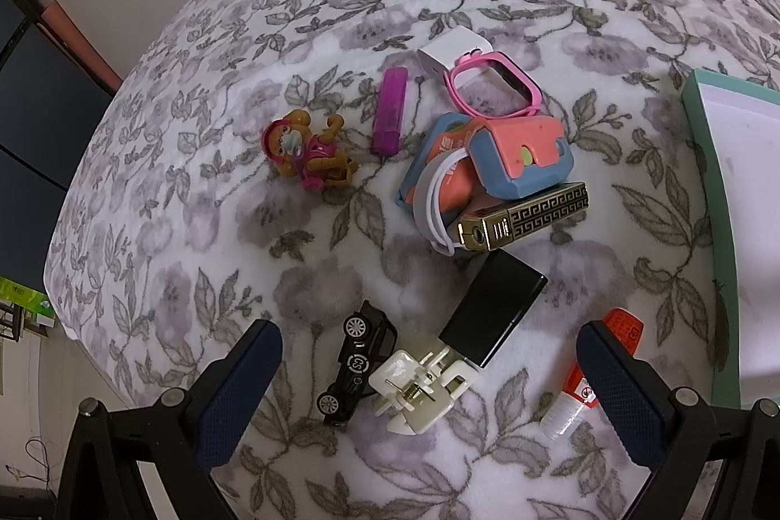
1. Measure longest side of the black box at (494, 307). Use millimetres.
50 mm
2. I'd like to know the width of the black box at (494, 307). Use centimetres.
2.7 cm
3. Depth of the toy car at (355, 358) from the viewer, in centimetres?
16.0 cm
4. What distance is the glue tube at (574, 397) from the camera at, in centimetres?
14.6 cm
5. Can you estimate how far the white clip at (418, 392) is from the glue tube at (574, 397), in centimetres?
7.9 cm
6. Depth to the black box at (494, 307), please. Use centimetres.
14.8 cm
